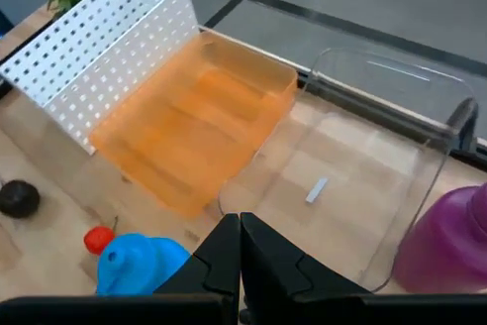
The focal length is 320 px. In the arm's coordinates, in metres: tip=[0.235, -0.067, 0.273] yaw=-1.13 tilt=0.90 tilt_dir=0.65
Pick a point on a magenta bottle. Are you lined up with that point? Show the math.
Magenta bottle: at (465, 249)
Where the gripper would land, going straight down: (290, 317)
Error right in the image ≈ 0.131 m
Error up in the image ≈ 0.028 m
Image right, in the arm's axes = (cos(yaw), sin(yaw)) = (cos(-1.13), sin(-1.13)) = (0.427, -0.904)
Image up, in the arm's axes = (-sin(yaw), cos(yaw)) = (0.904, 0.427)
Move = error right × image right + error up × image up = 0.131 × (0.427, -0.904) + 0.028 × (0.904, 0.427) = (0.081, -0.106) m
Goal = tip + move = (0.235, -0.067) + (0.081, -0.106) = (0.316, -0.173) m
Distance to move = √(0.081² + (-0.106)²) = 0.133 m
Lined up (within 0.02 m)? 0.133 ≥ 0.02, so no
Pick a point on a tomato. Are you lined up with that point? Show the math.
Tomato: at (100, 236)
Where the gripper would land, going straight down: (290, 317)
Error right in the image ≈ -0.225 m
Error up in the image ≈ 0.097 m
Image right, in the arm's axes = (cos(yaw), sin(yaw)) = (cos(-1.13), sin(-1.13)) = (0.427, -0.904)
Image up, in the arm's axes = (-sin(yaw), cos(yaw)) = (0.904, 0.427)
Move = error right × image right + error up × image up = -0.225 × (0.427, -0.904) + 0.097 × (0.904, 0.427) = (-0.008, 0.245) m
Goal = tip + move = (0.235, -0.067) + (-0.008, 0.245) = (0.227, 0.178) m
Distance to move = √((-0.008)² + 0.245²) = 0.245 m
Lined up (within 0.02 m)? 0.245 ≥ 0.02, so no
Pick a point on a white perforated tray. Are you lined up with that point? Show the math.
White perforated tray: at (120, 48)
Where the gripper would land, going straight down: (290, 317)
Error right in the image ≈ -0.191 m
Error up in the image ≈ 0.345 m
Image right, in the arm's axes = (cos(yaw), sin(yaw)) = (cos(-1.13), sin(-1.13)) = (0.427, -0.904)
Image up, in the arm's axes = (-sin(yaw), cos(yaw)) = (0.904, 0.427)
Move = error right × image right + error up × image up = -0.191 × (0.427, -0.904) + 0.345 × (0.904, 0.427) = (0.230, 0.320) m
Goal = tip + move = (0.235, -0.067) + (0.230, 0.320) = (0.465, 0.253) m
Distance to move = √(0.230² + 0.320²) = 0.394 m
Lined up (within 0.02 m)? 0.394 ≥ 0.02, so no
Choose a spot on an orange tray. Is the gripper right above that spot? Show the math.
Orange tray: at (183, 134)
Where the gripper would land, going straight down: (290, 317)
Error right in the image ≈ -0.132 m
Error up in the image ≈ 0.266 m
Image right, in the arm's axes = (cos(yaw), sin(yaw)) = (cos(-1.13), sin(-1.13)) = (0.427, -0.904)
Image up, in the arm's axes = (-sin(yaw), cos(yaw)) = (0.904, 0.427)
Move = error right × image right + error up × image up = -0.132 × (0.427, -0.904) + 0.266 × (0.904, 0.427) = (0.184, 0.233) m
Goal = tip + move = (0.235, -0.067) + (0.184, 0.233) = (0.419, 0.166) m
Distance to move = √(0.184² + 0.233²) = 0.297 m
Lined up (within 0.02 m)? 0.297 ≥ 0.02, so no
